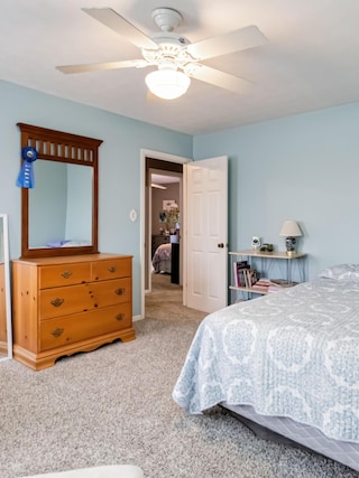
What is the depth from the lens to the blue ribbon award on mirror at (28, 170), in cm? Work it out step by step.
Edge pixels: (29, 145), (25, 188)
Actual size across the view: about 39.4 cm
Size in the image = sqrt((29 - 25)^2 + (188 - 145)^2) = 43 px
Focal length: about 340 px
Depth = focal length * actual size / size in the image = 340 * 39.4 / 43 = 311.5 cm
